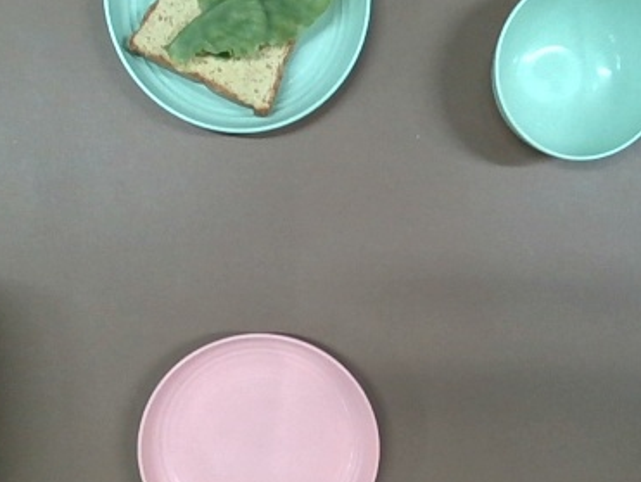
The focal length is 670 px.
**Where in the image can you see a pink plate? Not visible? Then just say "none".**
256,450

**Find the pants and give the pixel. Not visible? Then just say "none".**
none

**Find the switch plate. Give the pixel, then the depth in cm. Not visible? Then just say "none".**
none

